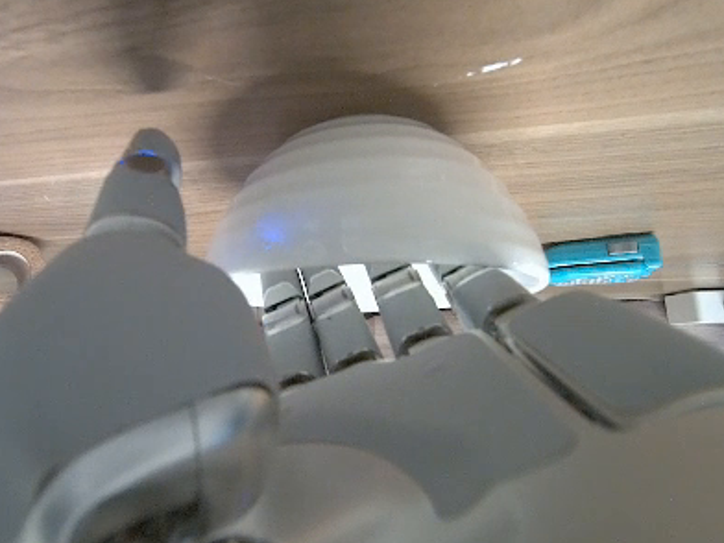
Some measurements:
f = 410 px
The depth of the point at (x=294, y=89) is 14.6 cm.
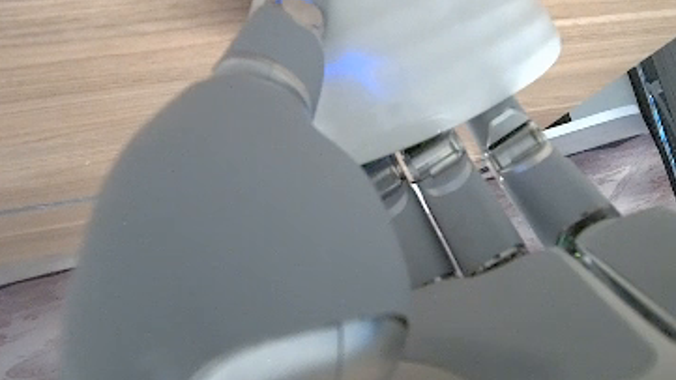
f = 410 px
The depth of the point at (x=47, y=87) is 26.7 cm.
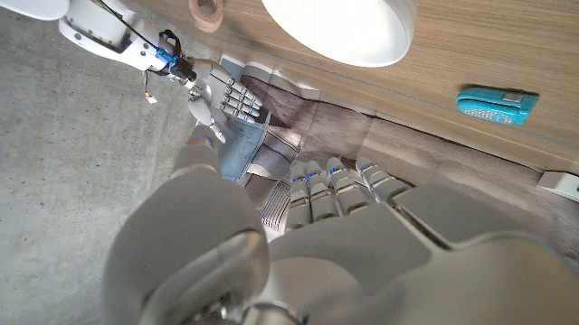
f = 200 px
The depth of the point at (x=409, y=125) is 68.3 cm.
